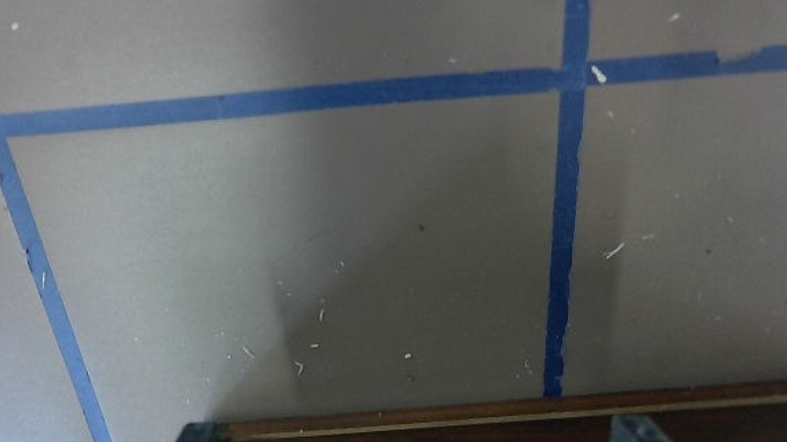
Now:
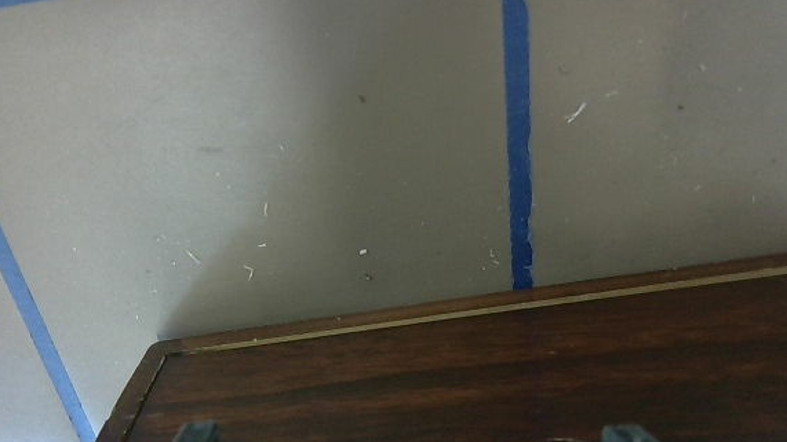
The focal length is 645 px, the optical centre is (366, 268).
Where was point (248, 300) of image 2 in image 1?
[295, 393]
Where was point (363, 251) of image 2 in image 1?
[407, 355]
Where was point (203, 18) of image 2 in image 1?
[282, 151]
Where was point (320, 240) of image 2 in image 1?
[369, 344]
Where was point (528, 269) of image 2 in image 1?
[558, 379]
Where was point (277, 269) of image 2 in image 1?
[326, 367]
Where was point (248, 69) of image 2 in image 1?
[319, 196]
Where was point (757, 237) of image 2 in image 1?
[768, 363]
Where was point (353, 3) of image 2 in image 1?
[422, 148]
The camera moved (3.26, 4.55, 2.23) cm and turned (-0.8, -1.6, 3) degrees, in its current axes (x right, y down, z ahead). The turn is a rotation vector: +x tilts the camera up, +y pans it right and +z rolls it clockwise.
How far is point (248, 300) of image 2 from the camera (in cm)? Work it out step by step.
Match in image 1: (295, 393)
Lens distortion: small
Corrected for the turn = (295, 393) rotated by (0.8, 1.6, -3) degrees = (320, 386)
Parallax in y = 386 - 300 = 86 px
Pixels from centre = 386 - 268 = 118 px
Depth = (focal length · move down - pixels from centre · move ahead) / parallax = (645 · 4.55 - 118 · 2.23) / 86 = (2934.75 - 263.14) / 86 = 2671.61 / 86 = 31.1 cm
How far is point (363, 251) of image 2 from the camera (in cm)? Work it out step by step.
Match in image 1: (407, 355)
Lens distortion: small
Corrected for the turn = (407, 355) rotated by (0.8, 1.6, -3) degrees = (429, 343)
Parallax in y = 343 - 251 = 92 px
Pixels from centre = 343 - 268 = 75 px
Depth = (focal length · move down - pixels from centre · move ahead) / parallax = (645 · 4.55 - 75 · 2.23) / 92 = (2934.75 - 167.25) / 92 = 2767.5 / 92 = 30.1 cm
